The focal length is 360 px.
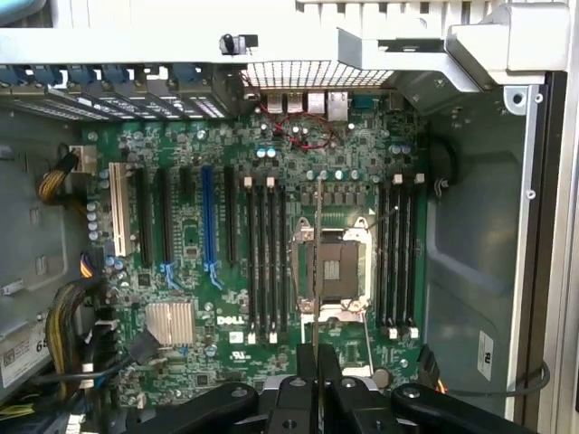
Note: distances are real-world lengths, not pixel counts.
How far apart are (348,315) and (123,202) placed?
238mm

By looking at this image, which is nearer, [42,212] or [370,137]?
[42,212]

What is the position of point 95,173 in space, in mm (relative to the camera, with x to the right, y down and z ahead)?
(-181, -45, 332)

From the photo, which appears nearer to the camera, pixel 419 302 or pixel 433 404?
pixel 433 404

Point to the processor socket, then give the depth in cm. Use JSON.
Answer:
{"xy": [336, 267], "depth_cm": 34.8}

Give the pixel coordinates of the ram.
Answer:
(318,271)

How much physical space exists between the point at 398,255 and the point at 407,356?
0.353ft

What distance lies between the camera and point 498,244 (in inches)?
9.06

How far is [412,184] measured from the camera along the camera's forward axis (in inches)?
12.85

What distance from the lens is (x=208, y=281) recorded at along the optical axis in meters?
0.349

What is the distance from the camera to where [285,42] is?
178 mm

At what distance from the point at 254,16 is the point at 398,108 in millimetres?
161

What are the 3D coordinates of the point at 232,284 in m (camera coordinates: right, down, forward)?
(-0.055, 0.062, 0.350)

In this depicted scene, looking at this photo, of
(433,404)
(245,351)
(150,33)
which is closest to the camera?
(433,404)

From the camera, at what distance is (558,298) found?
37.6 centimetres

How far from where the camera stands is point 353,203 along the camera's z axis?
1.115 ft

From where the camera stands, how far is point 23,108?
250 millimetres

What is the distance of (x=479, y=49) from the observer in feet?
0.600

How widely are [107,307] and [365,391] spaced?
1.043 feet
